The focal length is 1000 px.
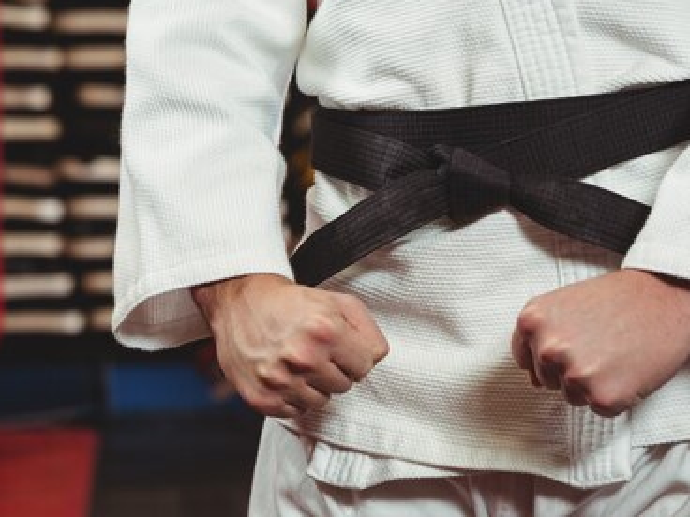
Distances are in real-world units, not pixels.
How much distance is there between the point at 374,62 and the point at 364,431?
0.86 ft

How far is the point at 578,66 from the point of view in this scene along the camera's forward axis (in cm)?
67

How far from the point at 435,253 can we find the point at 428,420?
12 cm

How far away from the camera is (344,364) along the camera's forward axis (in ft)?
1.98

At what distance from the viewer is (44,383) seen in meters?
4.32

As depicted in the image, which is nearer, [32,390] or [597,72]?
[597,72]

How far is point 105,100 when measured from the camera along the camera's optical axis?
12.0ft

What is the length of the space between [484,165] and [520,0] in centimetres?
11

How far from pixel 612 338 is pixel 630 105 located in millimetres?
183

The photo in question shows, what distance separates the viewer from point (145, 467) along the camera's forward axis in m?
3.46

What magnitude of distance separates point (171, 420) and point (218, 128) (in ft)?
11.8

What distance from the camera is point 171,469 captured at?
343 centimetres

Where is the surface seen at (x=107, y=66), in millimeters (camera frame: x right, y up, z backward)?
(-856, 693, -3636)

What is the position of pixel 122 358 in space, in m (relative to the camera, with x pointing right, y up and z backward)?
(-0.85, -0.38, -3.83)

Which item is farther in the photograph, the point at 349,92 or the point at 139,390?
the point at 139,390

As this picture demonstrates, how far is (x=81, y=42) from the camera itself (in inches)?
143

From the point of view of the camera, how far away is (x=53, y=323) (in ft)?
11.8

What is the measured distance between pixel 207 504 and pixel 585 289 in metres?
2.63

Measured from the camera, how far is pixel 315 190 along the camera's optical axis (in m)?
0.78

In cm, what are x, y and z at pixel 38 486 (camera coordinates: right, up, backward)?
(-93, -69, -304)

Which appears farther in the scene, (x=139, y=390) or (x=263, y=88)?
(x=139, y=390)
